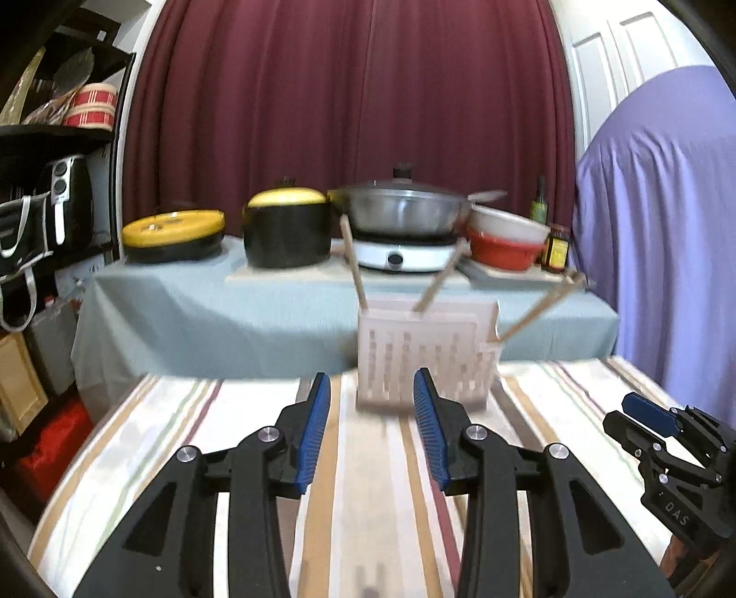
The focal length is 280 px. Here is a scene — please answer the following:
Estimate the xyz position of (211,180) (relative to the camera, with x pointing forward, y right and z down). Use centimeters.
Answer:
(81.1, -57.1, -46.2)

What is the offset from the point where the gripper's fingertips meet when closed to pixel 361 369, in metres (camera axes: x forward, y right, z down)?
(0.205, -0.011, 0.037)

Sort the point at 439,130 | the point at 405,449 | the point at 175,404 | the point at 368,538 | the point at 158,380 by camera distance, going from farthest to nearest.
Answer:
the point at 439,130
the point at 158,380
the point at 175,404
the point at 405,449
the point at 368,538

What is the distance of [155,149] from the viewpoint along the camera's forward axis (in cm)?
69.4

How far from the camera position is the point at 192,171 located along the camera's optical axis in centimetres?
79.7

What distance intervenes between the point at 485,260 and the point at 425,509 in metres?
0.56

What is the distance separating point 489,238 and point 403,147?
48.5cm

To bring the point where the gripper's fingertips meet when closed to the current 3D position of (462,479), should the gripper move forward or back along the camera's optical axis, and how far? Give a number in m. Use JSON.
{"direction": "back", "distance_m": 0.074}

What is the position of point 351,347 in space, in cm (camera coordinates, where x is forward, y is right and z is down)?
(48.2, -3.5, 6.4)

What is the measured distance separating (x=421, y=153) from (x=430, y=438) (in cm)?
97.1

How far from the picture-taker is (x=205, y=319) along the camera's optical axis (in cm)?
45.9

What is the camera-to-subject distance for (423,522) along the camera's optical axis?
8.06 inches

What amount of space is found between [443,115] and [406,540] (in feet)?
3.57

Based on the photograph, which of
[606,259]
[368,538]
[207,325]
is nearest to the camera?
[368,538]

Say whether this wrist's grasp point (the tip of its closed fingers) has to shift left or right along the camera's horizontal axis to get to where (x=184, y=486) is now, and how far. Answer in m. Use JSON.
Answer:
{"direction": "left", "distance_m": 0.043}

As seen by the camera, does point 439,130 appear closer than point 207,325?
No

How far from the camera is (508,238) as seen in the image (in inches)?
21.95

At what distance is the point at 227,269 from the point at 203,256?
0.280 feet

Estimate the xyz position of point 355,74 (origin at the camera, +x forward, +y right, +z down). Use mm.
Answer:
(711, -53, -803)

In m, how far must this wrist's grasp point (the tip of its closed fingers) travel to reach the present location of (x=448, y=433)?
0.06

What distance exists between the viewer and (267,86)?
714mm

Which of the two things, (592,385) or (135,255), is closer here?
(592,385)

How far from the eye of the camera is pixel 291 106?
0.75 m

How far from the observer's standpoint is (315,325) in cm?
47.5

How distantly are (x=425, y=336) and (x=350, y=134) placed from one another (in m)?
0.81

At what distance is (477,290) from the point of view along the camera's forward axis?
1.814ft

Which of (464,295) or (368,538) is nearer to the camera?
(368,538)
